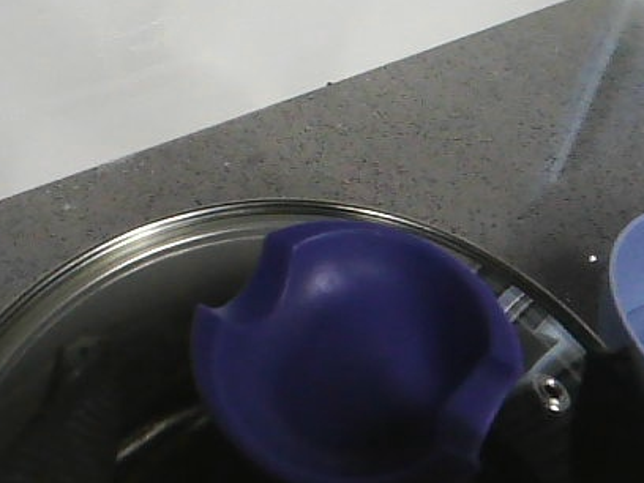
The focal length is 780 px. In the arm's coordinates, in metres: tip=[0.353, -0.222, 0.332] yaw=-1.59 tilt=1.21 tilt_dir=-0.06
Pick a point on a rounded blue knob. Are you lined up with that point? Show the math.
Rounded blue knob: pixel (354, 359)
Where the gripper would land if lowered vertically: (334, 460)
Gap right in the image ≈ 0.004 m
Gap up in the image ≈ 0.021 m
Image right, in the arm's axes = (cos(yaw), sin(yaw)) = (cos(-1.59), sin(-1.59)) = (-0.019, -1.000)
Image up, in the arm's axes = (-sin(yaw), cos(yaw)) = (1.000, -0.019)
Move = gap right × image right + gap up × image up = 0.004 × (-0.019, -1.000) + 0.021 × (1.000, -0.019) = (0.021, -0.004) m
Goal = tip + move = (0.353, -0.222) + (0.021, -0.004) = (0.374, -0.226) m
Length of the move = √(0.021² + (-0.004)²) = 0.021 m
Lined up (within 0.02 m)? 0.021 ≥ 0.02, so no
